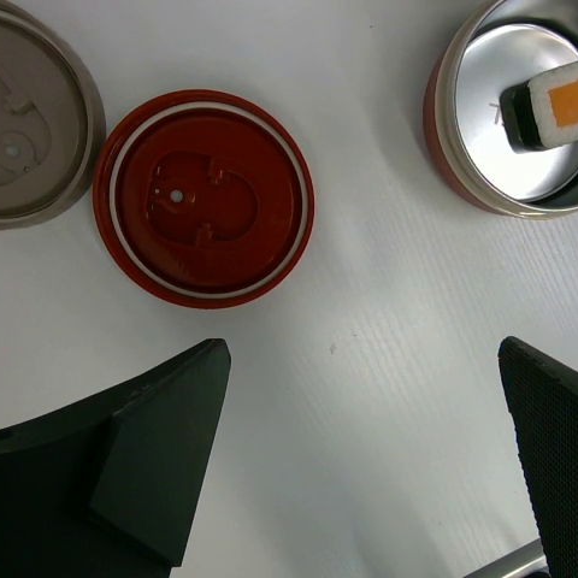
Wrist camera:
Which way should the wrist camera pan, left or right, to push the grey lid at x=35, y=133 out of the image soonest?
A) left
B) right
B
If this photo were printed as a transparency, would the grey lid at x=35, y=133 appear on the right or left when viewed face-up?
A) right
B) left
B
